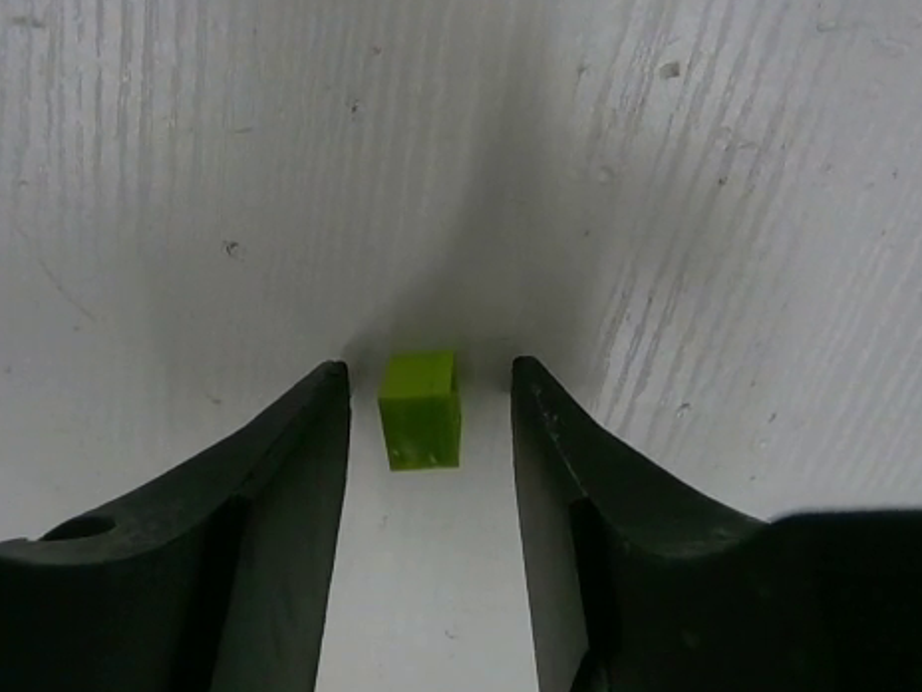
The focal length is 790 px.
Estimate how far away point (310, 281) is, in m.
0.145
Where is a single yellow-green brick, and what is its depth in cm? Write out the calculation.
Pixel: (420, 414)
Edge pixels: (415, 352), (425, 469)
Size in pixels = sqrt((425 - 415)^2 + (469 - 352)^2) = 117 px
Real size: about 2.2 cm
Depth = focal length * real size / size in pixels = 790 * 2.2 / 117 = 14.9 cm
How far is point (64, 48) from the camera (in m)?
0.130
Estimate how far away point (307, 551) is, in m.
0.108
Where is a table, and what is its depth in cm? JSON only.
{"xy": [750, 90], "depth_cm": 12.9}
